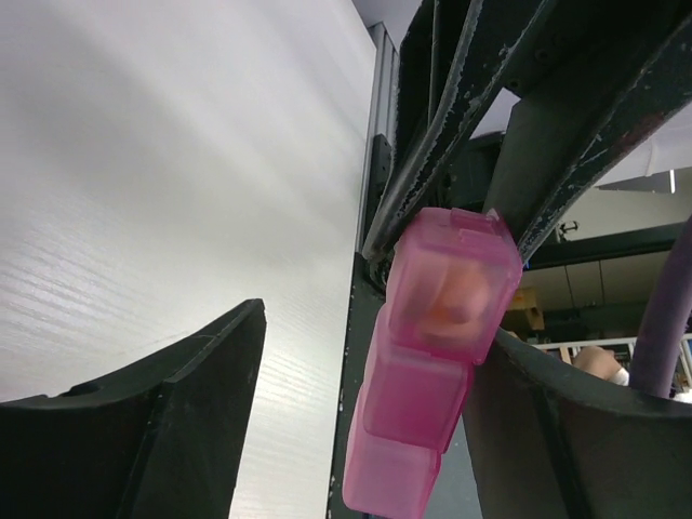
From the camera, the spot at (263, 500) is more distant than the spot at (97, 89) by fifty-three millimetres.
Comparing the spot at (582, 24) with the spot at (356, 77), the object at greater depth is the spot at (356, 77).
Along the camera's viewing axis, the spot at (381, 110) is five hundred fifty millimetres out.
